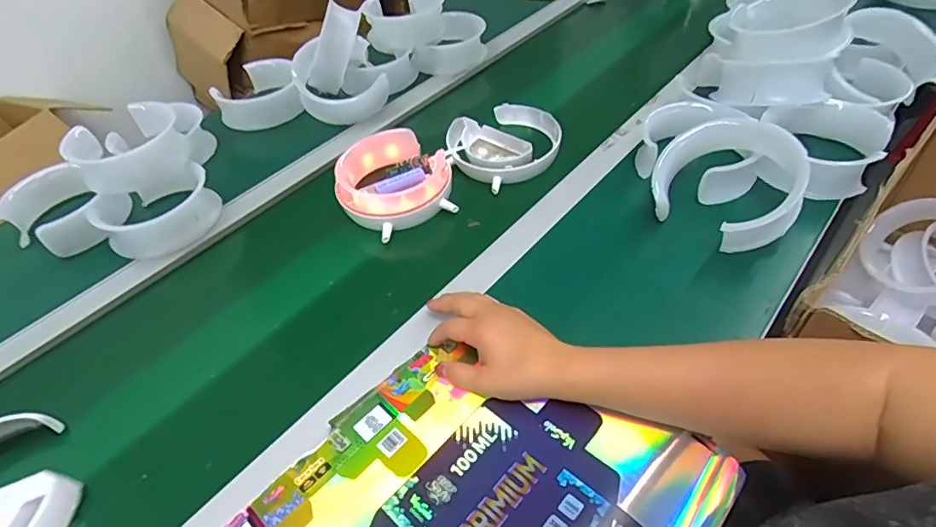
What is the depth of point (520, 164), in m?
0.730
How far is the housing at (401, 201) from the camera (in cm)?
69.5
